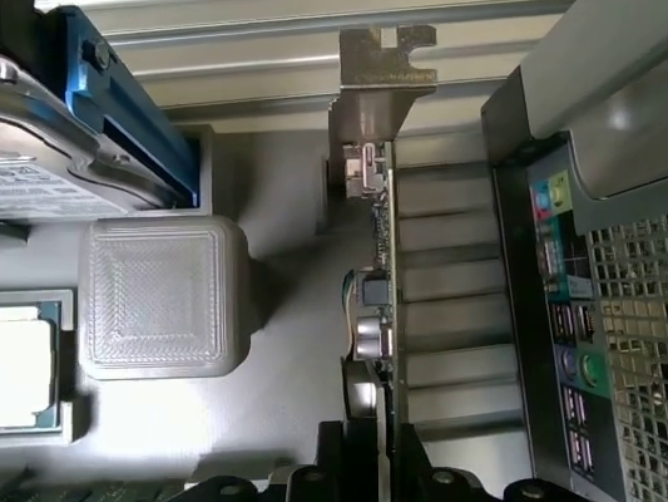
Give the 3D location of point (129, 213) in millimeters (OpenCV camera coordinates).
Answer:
(-82, -15, 197)

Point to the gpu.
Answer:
(381,256)

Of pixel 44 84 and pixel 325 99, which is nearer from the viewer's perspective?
pixel 44 84

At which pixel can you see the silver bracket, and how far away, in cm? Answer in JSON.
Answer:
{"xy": [384, 82], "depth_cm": 11.2}

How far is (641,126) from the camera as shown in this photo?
149 mm

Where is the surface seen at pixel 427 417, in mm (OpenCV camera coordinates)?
(44, 77, 230)

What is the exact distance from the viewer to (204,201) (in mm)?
191

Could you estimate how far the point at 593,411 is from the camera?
0.19 metres

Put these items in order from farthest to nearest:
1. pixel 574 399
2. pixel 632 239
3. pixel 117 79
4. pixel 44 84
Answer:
pixel 574 399 > pixel 632 239 > pixel 117 79 > pixel 44 84

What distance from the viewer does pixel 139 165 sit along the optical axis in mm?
150

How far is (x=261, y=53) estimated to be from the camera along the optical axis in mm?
244

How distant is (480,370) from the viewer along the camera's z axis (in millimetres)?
232

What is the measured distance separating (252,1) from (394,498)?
23.1cm

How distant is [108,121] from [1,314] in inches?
5.38

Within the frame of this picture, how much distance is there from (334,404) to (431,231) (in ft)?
0.30

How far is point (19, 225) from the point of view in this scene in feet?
0.72

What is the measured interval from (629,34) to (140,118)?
133mm

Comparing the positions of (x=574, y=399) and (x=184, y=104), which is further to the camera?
(x=184, y=104)

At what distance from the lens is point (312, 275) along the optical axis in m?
0.23
